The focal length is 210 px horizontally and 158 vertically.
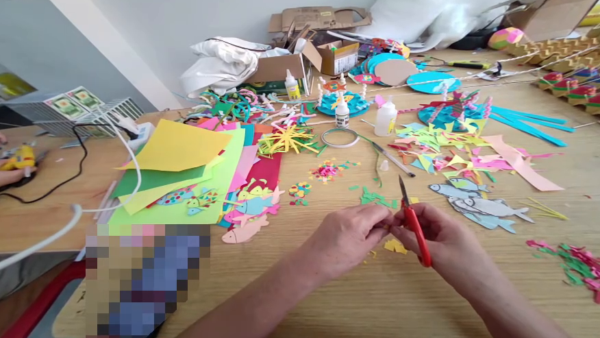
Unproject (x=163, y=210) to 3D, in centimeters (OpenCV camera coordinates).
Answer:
(-25.7, 9.9, 43.4)

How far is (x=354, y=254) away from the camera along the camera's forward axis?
0.24 metres

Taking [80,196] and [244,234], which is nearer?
[244,234]

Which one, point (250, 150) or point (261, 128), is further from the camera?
point (261, 128)

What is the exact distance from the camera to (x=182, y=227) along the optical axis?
0.38 metres

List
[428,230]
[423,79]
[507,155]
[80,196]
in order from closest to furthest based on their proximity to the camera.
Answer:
[428,230] → [507,155] → [80,196] → [423,79]

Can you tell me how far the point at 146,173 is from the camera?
1.649 ft

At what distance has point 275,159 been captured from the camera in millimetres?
485

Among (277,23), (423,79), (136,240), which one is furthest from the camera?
(277,23)

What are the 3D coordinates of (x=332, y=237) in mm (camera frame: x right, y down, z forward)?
(34, 89, 239)

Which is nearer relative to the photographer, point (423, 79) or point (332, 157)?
point (332, 157)

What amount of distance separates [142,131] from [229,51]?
0.41m

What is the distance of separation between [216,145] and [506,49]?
1120 millimetres

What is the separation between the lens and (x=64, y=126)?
636 mm

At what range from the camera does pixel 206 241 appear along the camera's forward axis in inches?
15.85

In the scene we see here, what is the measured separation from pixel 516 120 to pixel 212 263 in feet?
2.34

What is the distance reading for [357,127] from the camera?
0.53 metres

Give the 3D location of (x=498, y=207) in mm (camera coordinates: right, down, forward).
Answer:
(305, 76, 347)

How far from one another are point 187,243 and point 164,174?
21.6 centimetres

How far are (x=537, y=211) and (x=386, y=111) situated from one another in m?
0.31

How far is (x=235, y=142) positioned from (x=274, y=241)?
31.4cm

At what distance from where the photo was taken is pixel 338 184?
0.42 meters

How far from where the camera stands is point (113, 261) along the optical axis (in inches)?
14.54
